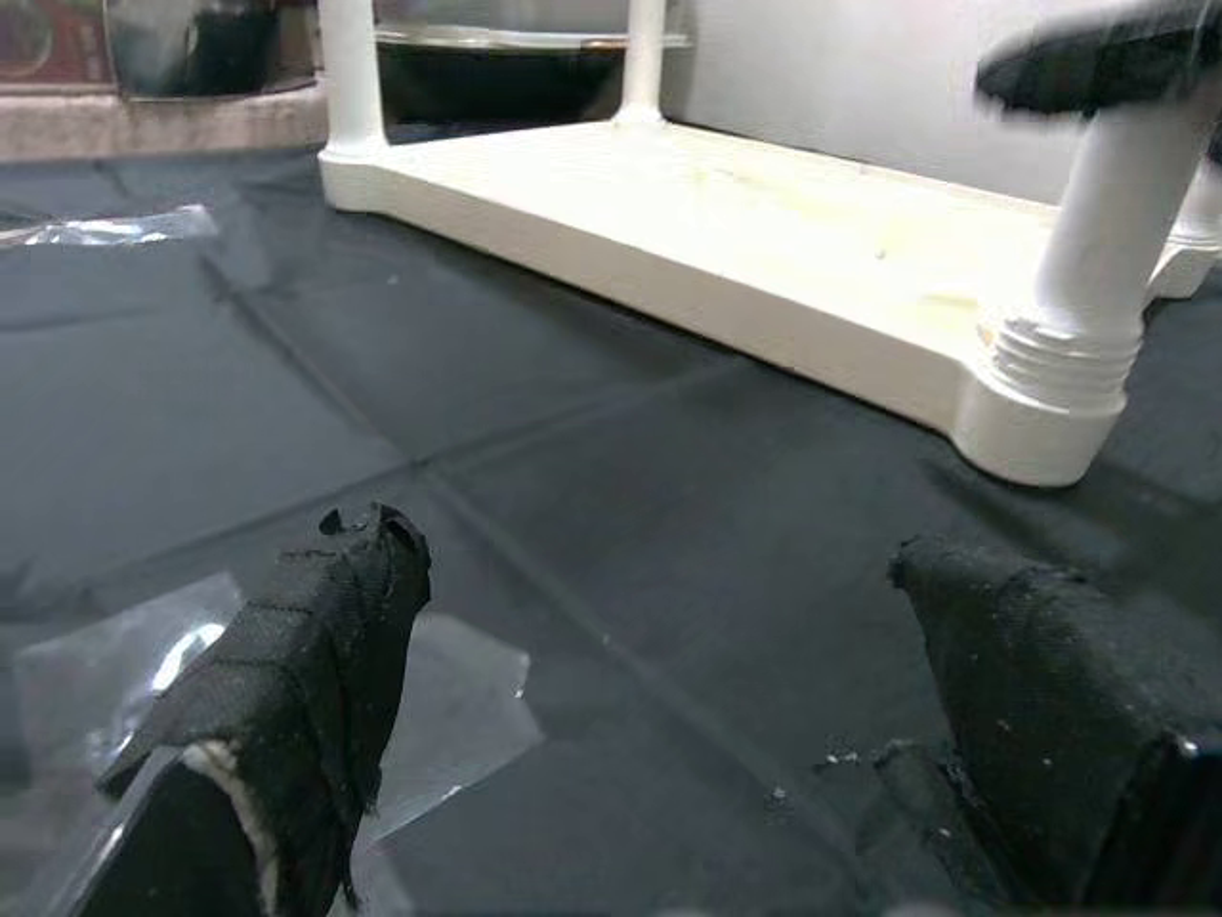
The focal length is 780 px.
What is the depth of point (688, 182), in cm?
52.8
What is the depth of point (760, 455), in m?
0.268
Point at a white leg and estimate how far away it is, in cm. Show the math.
Position in the image: (1041, 405)
Endpoints: (1017, 481), (1136, 106)
Size in the image = √((1136 − 1017)² + (481 − 106)²) = 393 px
Physical size ≈ 11.4 cm
Distance = focal length × physical size / size in the image = 780 × 11.4 / 393 = 22.6 cm
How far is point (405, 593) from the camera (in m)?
0.093
